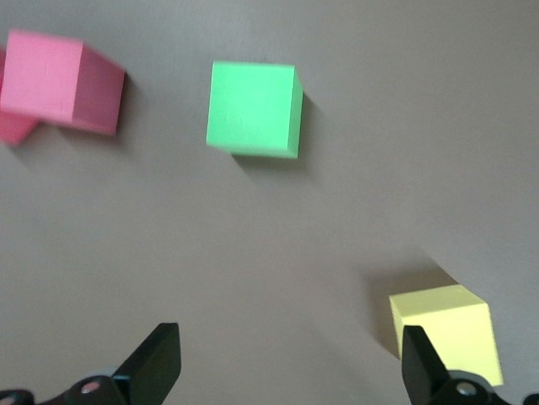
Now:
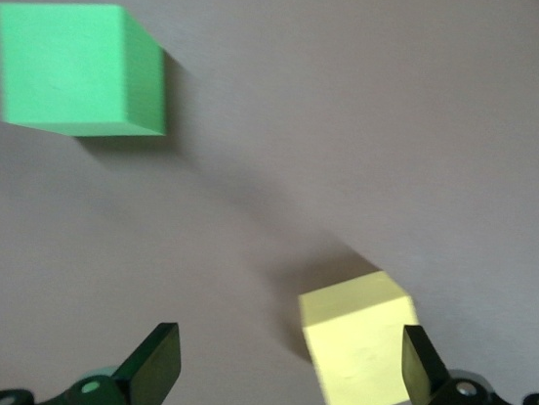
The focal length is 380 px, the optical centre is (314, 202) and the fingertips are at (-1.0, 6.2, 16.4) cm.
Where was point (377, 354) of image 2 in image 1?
[457, 347]
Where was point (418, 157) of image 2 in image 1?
[500, 194]
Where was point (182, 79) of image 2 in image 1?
[316, 117]
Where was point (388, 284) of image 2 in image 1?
[467, 293]
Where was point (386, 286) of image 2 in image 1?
[465, 295]
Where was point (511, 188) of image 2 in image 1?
out of view
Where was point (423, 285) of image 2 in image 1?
[495, 300]
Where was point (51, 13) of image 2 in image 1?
[248, 71]
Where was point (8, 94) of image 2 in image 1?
[210, 124]
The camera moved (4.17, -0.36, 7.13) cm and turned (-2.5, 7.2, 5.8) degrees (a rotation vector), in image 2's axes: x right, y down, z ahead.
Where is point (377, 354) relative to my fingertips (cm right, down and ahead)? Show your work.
Match in image 1: (457, 347)
Lens distortion: small
Corrected for the turn = (457, 347) rotated by (2.5, -7.2, -5.8) degrees = (415, 311)
Disparity in y = 311 − 354 = -43 px
Pixels from centre = 311 − 202 = 109 px
Depth = (focal length × move down − pixels from centre × move ahead) ÷ disparity = (380 × (-0.36) − 109 × 7.13) ÷ (-43) = (-136.8 − 777.17) ÷ (-43) = -913.97 ÷ (-43) = 21.3 cm
Right of the camera = (x − centre x) × depth ÷ focal length = (377 − 314) × 21.3 ÷ 380 = 3.5 cm
Down from the camera = (y − centre y) × depth ÷ focal length = (354 − 202) × 21.3 ÷ 380 = 8.5 cm
Offset = (right, down, depth) − fingertips = (3.5, 8.5, 21.3) − (-1.0, 6.2, 16.4) = (4.5, 2.3, 4.9) cm
Between the fingers? no
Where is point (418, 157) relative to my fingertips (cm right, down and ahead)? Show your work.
Match in image 1: (500, 194)
Lens distortion: small, but the parallax is too slight for a reliable depth
Depth ≈ 27.0 cm
Right of the camera = (x − centre x) × depth ÷ focal length = (418 − 314) × 27.0 ÷ 380 = 7.4 cm
Down from the camera = (y − centre y) × depth ÷ focal length = (157 − 202) × 27.0 ÷ 380 = -3.2 cm
Offset = (right, down, depth) − fingertips = (7.4, -3.2, 27.0) − (-1.0, 6.2, 16.4) = (8.4, -9.4, 10.6) cm
Between the fingers? no
